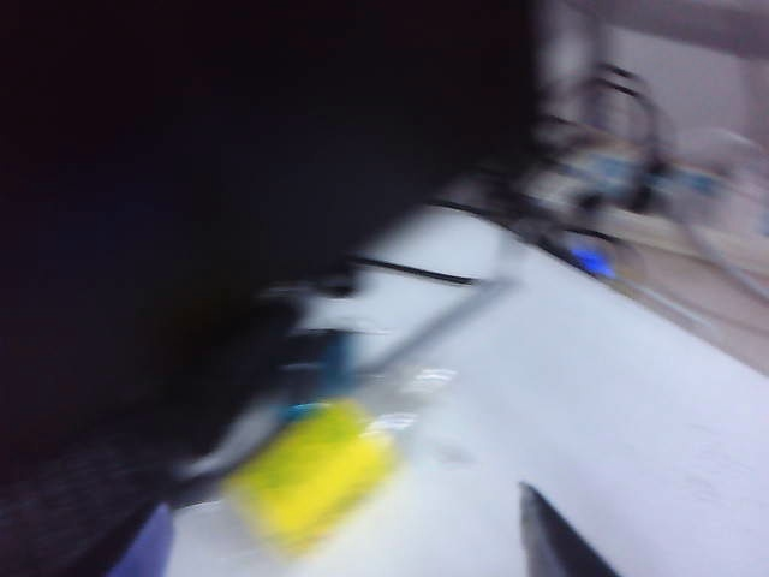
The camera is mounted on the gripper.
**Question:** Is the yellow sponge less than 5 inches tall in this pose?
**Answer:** yes

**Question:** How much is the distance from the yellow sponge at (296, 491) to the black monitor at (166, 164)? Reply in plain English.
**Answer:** Measured in 3D, the distance from the yellow sponge at (296, 491) to the black monitor at (166, 164) is 8 inches.

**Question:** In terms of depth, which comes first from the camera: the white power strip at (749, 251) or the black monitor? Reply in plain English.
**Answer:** Between the white power strip at (749, 251) and the black monitor, the one that comes first in depth is the black monitor.

